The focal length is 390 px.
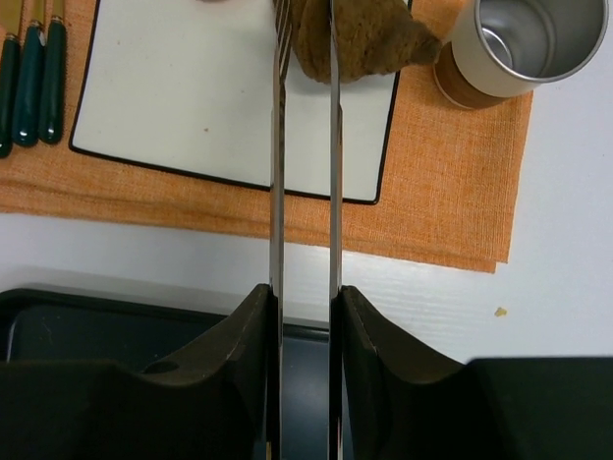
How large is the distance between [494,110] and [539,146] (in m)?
0.050

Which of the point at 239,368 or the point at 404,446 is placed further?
the point at 239,368

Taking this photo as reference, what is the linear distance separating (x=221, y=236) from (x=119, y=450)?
26.1cm

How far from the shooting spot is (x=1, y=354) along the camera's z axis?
11.19 inches

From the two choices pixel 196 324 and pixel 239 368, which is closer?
pixel 239 368

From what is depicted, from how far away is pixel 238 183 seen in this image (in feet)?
0.900

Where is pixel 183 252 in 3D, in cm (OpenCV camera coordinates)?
(-9.3, 1.7, 29.4)

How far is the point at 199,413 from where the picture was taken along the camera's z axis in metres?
0.055

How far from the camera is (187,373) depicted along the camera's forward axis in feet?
0.229

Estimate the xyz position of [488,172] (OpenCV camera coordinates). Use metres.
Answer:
(0.139, -0.044, 0.291)

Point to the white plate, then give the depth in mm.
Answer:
(189, 105), 276 mm

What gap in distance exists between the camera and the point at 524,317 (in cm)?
30.9

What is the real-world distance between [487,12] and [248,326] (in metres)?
0.277

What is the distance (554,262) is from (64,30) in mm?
410

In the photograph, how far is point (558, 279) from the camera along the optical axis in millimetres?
310

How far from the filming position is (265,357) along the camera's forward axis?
12.9 cm

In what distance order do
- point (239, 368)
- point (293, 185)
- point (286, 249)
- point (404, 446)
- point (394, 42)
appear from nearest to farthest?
1. point (404, 446)
2. point (239, 368)
3. point (394, 42)
4. point (293, 185)
5. point (286, 249)

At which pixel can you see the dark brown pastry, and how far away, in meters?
(369, 36), 0.225 meters

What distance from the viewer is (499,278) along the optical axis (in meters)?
0.307
